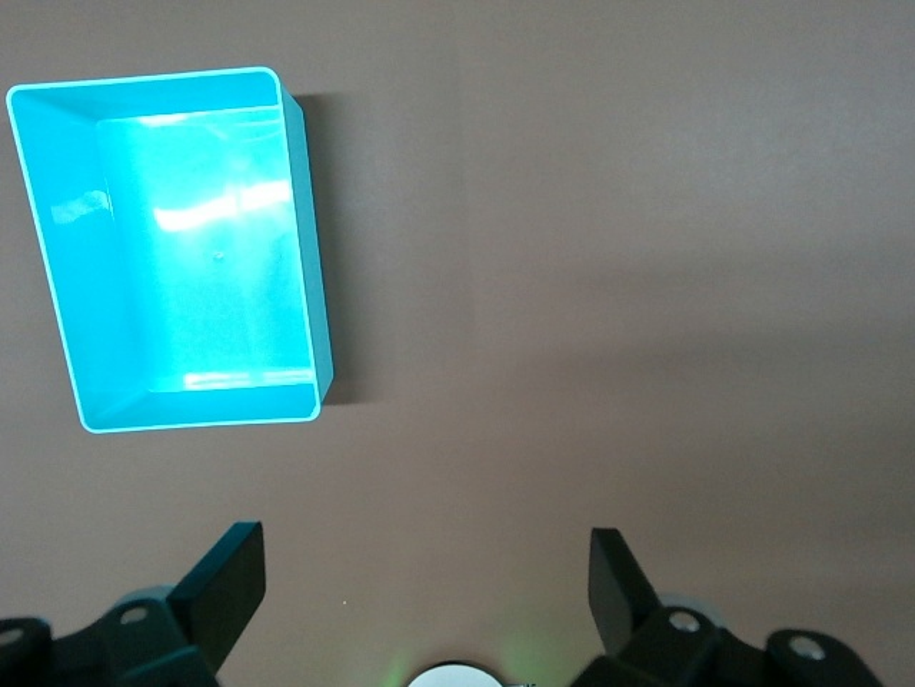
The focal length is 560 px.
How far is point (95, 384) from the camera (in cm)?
57.5
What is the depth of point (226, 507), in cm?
67.3
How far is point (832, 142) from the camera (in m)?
0.57
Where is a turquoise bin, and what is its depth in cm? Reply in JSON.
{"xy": [169, 179], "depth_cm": 58.7}
